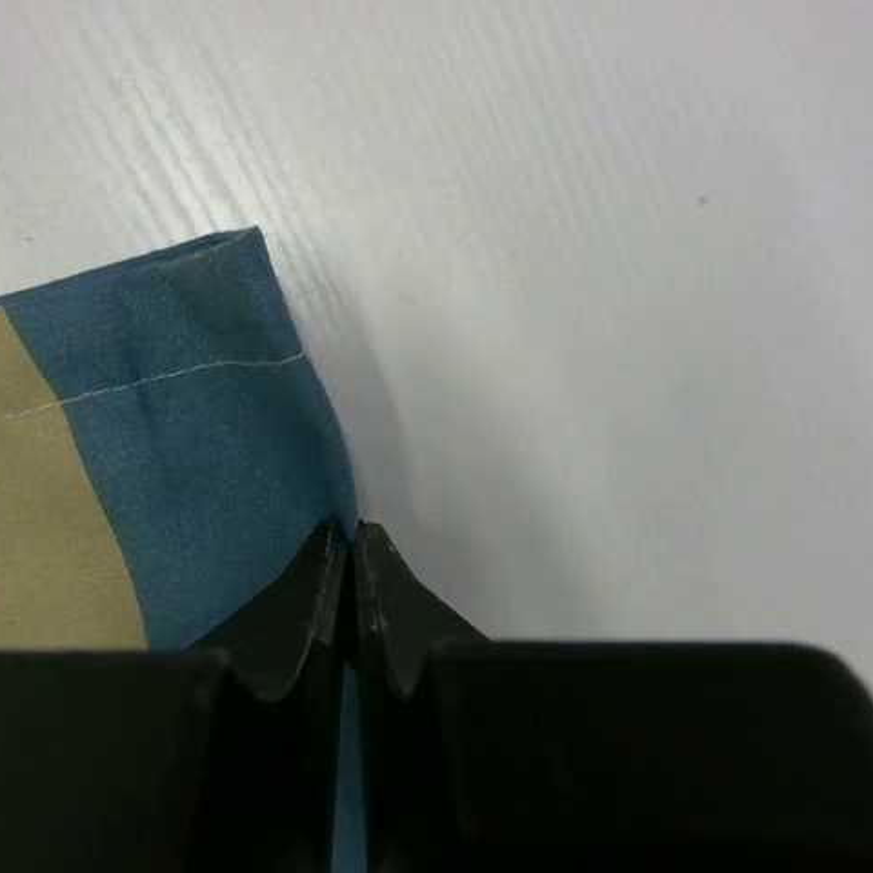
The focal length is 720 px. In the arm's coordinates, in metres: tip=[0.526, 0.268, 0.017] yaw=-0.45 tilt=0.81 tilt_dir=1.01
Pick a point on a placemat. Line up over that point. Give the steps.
Placemat: pixel (193, 457)
Spot straight below the gripper: (346, 529)
Gap right in the image ≈ -0.032 m
Gap up in the image ≈ 0.017 m
Image right, in the arm's axes = (cos(yaw), sin(yaw)) = (cos(-0.45), sin(-0.45)) = (0.900, -0.435)
Image up, in the arm's axes = (-sin(yaw), cos(yaw)) = (0.435, 0.900)
Move = gap right × image right + gap up × image up = -0.032 × (0.900, -0.435) + 0.017 × (0.435, 0.900) = (-0.021, 0.029) m
New position = tip + move = (0.526, 0.268) + (-0.021, 0.029) = (0.505, 0.297) m
Distance to move = √((-0.021)² + 0.029²) = 0.036 m
Lined up before the move (within 0.02 m)? 0.036 ≥ 0.02, so no
